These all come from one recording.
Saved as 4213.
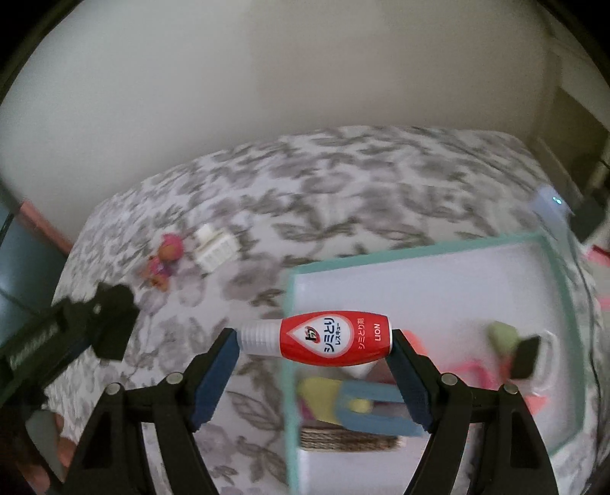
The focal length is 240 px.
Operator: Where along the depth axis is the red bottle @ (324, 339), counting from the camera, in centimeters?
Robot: About 10.4 centimetres.
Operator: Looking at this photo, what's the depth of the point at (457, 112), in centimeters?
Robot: About 31.7 centimetres.
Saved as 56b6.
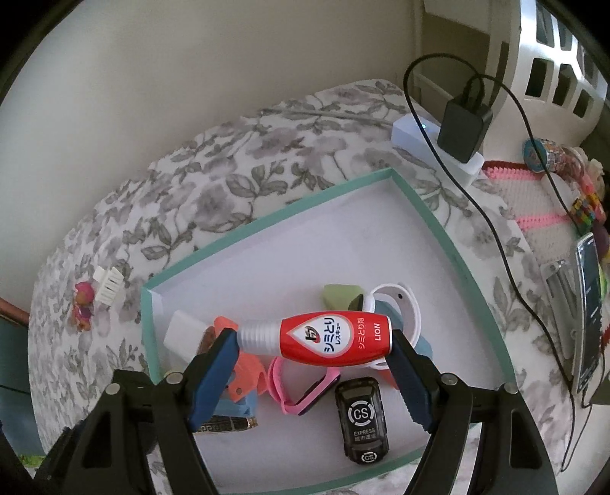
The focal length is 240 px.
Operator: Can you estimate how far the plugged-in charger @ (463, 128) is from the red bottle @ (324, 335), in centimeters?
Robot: About 22.6 centimetres.
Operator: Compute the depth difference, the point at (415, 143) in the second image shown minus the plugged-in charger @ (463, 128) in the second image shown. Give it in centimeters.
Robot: About 6.6 centimetres.
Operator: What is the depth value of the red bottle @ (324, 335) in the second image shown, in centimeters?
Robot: About 10.3 centimetres.
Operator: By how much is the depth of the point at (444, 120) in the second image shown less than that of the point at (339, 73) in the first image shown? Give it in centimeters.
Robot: 13.6 centimetres.
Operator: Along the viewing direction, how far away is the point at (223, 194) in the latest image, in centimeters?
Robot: About 26.9 centimetres.
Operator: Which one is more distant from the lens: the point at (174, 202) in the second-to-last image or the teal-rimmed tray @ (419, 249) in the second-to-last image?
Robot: The point at (174, 202) in the second-to-last image.
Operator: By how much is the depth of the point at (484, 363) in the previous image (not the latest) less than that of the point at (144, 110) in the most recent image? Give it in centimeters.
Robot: 13.7 centimetres.
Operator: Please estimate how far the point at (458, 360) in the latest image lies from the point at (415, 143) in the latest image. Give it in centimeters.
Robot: About 23.4 centimetres.
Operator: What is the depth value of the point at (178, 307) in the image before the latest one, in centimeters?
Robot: About 26.2 centimetres.
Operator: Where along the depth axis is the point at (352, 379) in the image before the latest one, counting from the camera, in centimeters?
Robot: About 17.8 centimetres.
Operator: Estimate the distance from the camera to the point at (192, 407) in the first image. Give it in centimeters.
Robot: About 6.2 centimetres.
